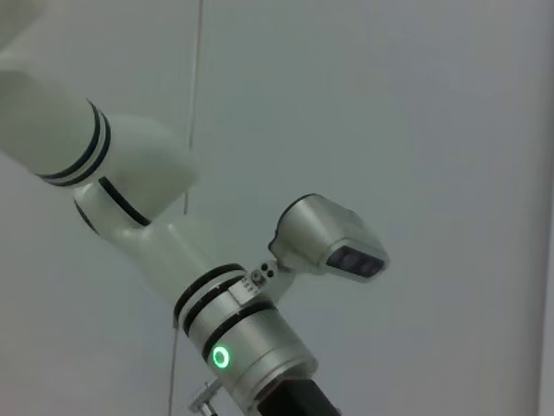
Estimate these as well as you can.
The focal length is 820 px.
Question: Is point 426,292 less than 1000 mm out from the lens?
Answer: yes

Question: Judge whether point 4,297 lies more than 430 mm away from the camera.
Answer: yes

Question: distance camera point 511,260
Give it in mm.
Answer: 834

